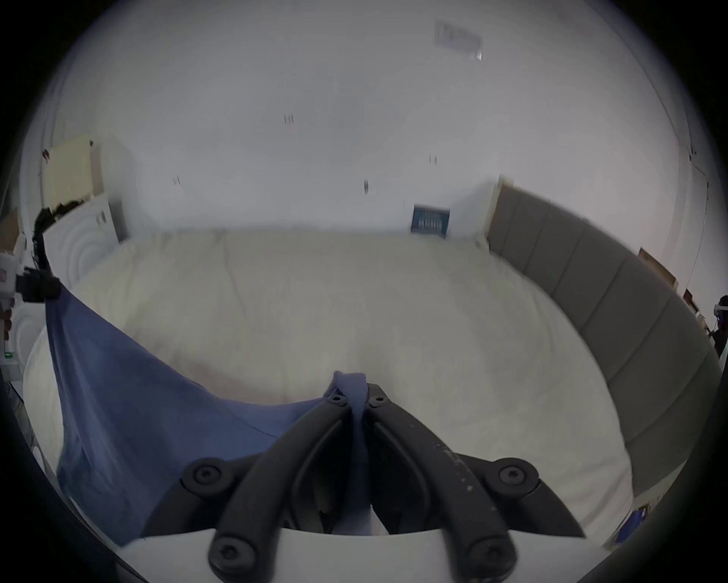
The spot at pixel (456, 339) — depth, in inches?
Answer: The estimated depth of the spot at pixel (456, 339) from the camera is 16.1 inches.
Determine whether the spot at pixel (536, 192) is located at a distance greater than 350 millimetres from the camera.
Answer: Yes.
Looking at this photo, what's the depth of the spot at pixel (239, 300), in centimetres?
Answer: In camera coordinates, the spot at pixel (239, 300) has a depth of 45.4 centimetres.
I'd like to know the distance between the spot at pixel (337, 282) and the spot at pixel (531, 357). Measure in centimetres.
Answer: Measured point to point, the spot at pixel (337, 282) and the spot at pixel (531, 357) are 49.9 centimetres apart.
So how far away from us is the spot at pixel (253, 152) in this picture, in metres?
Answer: The distance from the camera to the spot at pixel (253, 152) is 0.719 metres.
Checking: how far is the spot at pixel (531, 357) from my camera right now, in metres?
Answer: The camera is separated from the spot at pixel (531, 357) by 0.360 metres.
